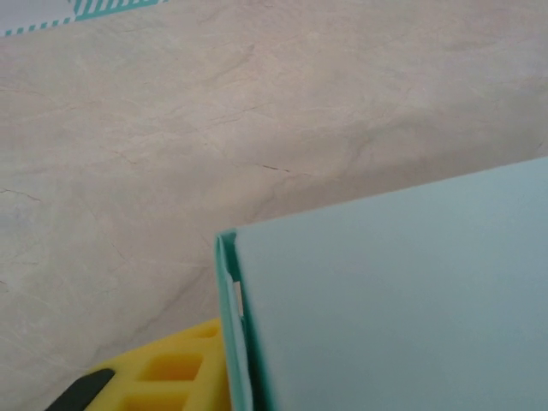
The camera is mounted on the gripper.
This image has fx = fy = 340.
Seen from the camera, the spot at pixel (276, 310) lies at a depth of 78 mm.
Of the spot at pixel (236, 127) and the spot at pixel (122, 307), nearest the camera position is the spot at pixel (122, 307).
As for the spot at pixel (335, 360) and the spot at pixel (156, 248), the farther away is the spot at pixel (156, 248).
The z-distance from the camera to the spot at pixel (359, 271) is 84 mm.
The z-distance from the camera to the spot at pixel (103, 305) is 169 mm.
